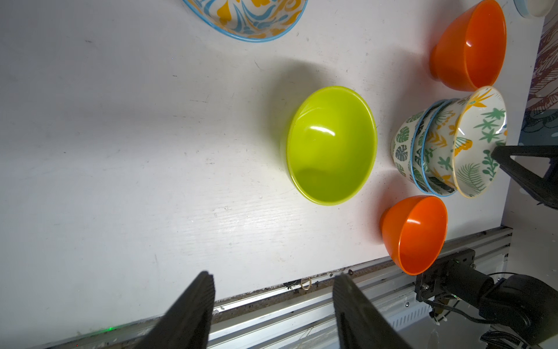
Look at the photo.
<question>What move in the plane normal to the approach direction makes the tool tip face the leaf-print bowl located at x=468, y=128 head-on?</question>
<answer>right by 0.259 metres, up by 0.017 metres</answer>
<question>Should the end effector go left or right so it's aligned with the lime green bowl located at x=332, y=138?</question>
<answer>right</answer>
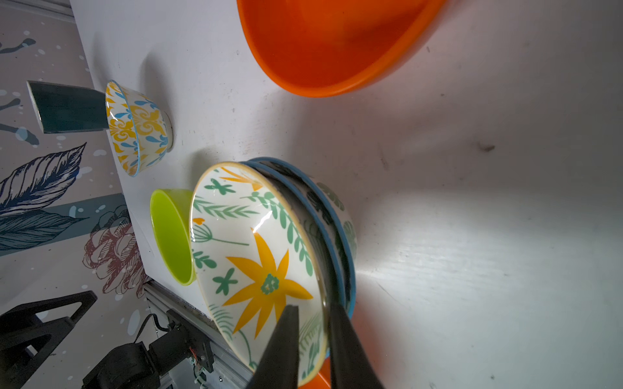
<question>What move in the plane normal to the approach direction makes the tool tip face the top floral bowl located at x=139, y=123 head-on?</question>
<answer>left by 0.218 metres, up by 0.038 metres</answer>
<question>Should the end effector go left or right so it's aligned with the leaf-patterned bowl located at x=247, y=224?</question>
<answer>left</answer>
